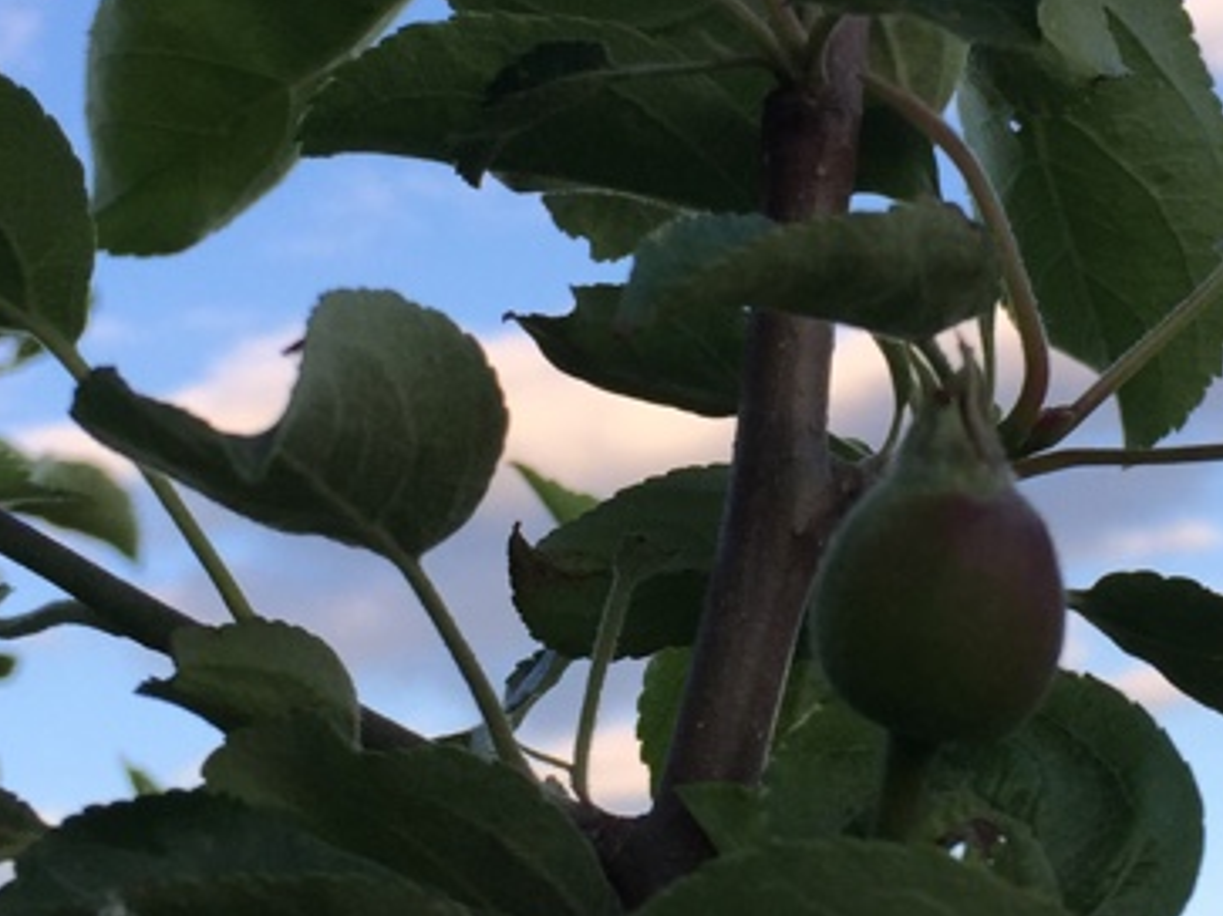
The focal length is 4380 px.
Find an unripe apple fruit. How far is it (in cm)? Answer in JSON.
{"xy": [941, 591], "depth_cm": 42.3}
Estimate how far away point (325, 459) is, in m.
0.460
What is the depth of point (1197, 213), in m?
0.578
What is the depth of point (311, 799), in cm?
45.1
